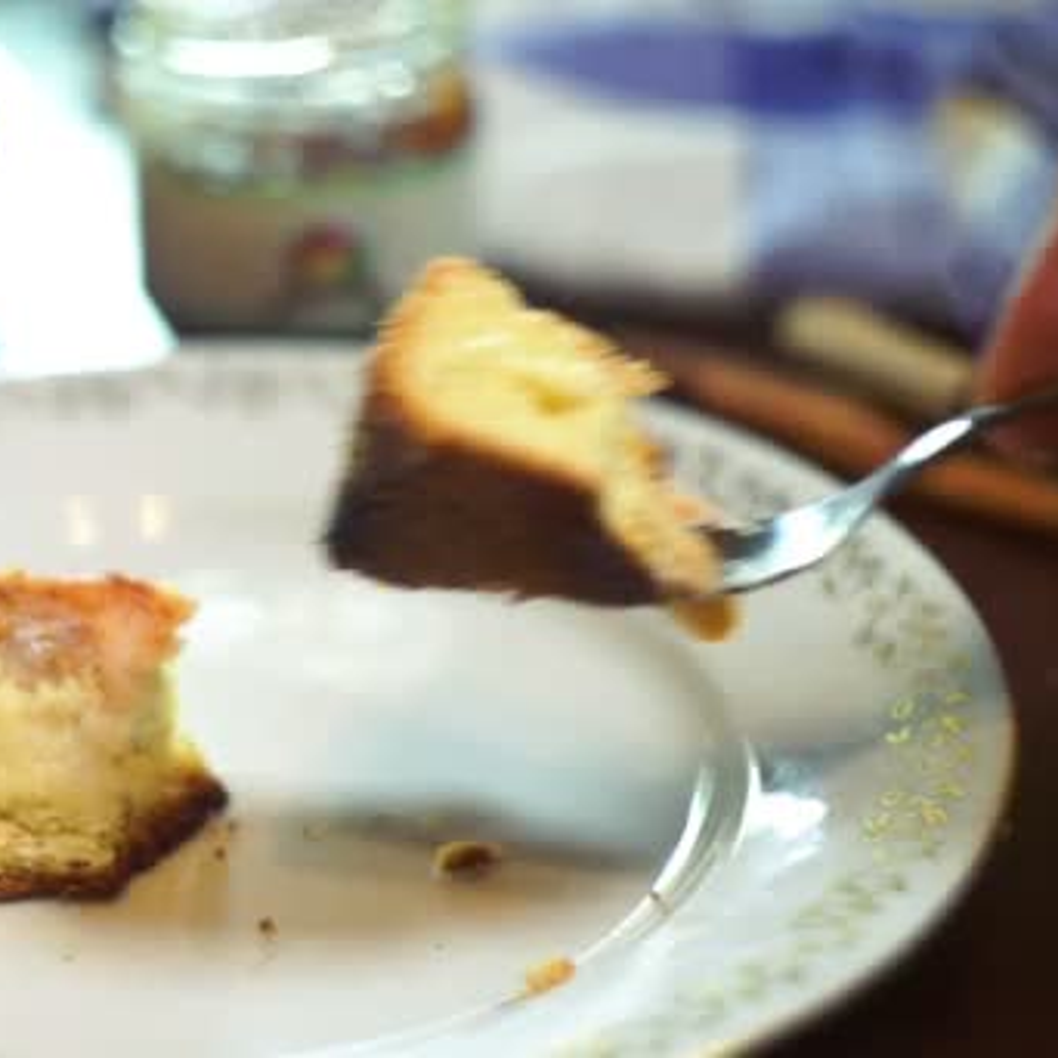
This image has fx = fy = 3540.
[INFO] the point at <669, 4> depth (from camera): 78 cm
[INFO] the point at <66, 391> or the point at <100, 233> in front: the point at <66, 391>
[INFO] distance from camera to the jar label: 61 cm
